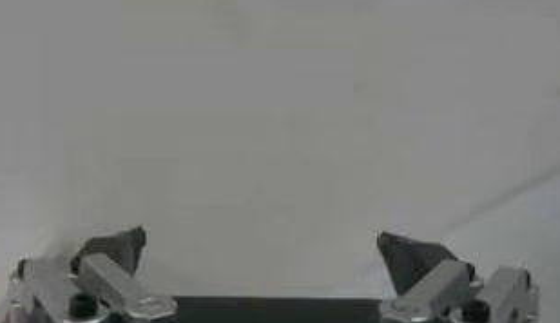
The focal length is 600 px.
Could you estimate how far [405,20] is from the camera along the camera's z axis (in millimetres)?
611

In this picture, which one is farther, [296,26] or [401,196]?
[401,196]

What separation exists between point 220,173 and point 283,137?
80 millimetres

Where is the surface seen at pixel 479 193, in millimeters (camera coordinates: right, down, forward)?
(215, 33, 671)

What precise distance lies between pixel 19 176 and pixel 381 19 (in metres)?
0.428

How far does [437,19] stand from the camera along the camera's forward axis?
24.08 inches

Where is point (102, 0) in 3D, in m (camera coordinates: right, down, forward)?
(-0.183, -0.165, 0.590)

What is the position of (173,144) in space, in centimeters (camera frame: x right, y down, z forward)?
(-11.7, -1.9, 64.4)

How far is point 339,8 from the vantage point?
604mm

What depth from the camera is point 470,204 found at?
2.212 ft

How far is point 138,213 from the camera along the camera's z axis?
26.31 inches

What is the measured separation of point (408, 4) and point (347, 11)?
6.3 cm

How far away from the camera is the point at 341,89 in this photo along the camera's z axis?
2.071 ft

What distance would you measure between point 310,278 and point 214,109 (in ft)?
0.732

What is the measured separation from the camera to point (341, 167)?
0.658 meters

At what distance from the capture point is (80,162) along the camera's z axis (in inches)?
25.43

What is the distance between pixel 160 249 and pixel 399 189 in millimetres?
275

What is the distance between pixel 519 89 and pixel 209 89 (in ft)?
1.069

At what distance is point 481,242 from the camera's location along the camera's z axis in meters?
0.618
